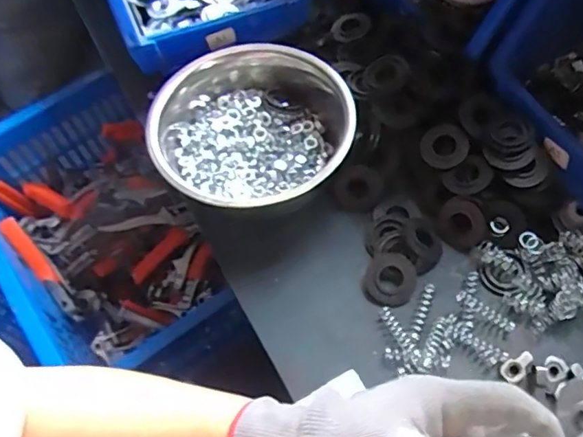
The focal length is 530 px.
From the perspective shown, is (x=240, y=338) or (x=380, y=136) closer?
(x=380, y=136)

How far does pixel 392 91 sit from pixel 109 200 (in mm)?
585

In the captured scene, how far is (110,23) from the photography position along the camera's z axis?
3.819 ft

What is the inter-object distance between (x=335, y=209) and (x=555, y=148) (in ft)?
0.67

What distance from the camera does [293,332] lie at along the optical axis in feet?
1.50

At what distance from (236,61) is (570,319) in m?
0.39

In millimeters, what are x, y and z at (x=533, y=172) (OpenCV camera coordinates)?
(215, -41, 453)

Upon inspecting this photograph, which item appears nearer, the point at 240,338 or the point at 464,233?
the point at 464,233

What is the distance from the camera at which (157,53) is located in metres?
0.57

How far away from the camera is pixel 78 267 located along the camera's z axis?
2.846 ft

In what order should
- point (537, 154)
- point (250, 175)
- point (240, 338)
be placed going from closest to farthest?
1. point (537, 154)
2. point (250, 175)
3. point (240, 338)

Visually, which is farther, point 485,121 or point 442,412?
point 485,121

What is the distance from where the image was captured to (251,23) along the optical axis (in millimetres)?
562

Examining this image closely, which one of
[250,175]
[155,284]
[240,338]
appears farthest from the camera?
[155,284]

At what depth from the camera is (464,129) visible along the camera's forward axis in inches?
18.70

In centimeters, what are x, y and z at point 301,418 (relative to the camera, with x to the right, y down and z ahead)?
(0.5, 10.2, 26.5)

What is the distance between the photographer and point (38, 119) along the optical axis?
0.86 meters

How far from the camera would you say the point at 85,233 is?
2.869 ft

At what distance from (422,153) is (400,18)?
14.9cm

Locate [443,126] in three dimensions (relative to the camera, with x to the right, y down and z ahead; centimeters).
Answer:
(14.1, -8.5, 47.9)

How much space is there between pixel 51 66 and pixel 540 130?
4.106 feet

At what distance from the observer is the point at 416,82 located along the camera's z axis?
0.47 metres

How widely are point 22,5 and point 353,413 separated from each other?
120.1 centimetres
